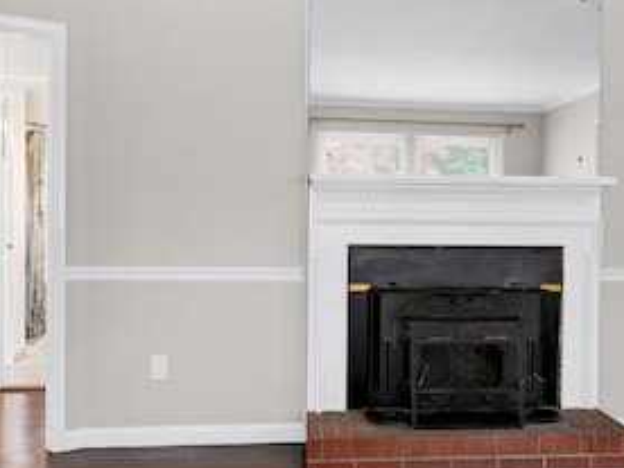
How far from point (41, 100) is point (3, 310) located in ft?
7.66

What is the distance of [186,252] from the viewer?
12.1 ft

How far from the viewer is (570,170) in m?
3.65

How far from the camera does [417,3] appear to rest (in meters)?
3.61

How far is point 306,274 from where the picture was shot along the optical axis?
146 inches

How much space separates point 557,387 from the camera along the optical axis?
3723mm

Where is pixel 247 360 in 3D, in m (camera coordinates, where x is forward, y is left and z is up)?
(3.73, 0.32, -0.64)

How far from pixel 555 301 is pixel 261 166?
1.66 metres

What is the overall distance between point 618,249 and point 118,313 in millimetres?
2573

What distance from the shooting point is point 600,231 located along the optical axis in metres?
3.71

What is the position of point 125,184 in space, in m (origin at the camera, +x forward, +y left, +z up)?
(3.65, 0.91, 0.25)

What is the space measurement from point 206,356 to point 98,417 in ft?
1.97

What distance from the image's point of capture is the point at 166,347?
3.71m

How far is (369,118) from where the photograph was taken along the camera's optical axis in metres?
3.62

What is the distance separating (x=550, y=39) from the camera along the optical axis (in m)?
3.65

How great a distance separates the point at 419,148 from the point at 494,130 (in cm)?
39

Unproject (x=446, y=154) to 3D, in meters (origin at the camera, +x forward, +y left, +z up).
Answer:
(3.62, -0.68, 0.40)

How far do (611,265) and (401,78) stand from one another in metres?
1.47
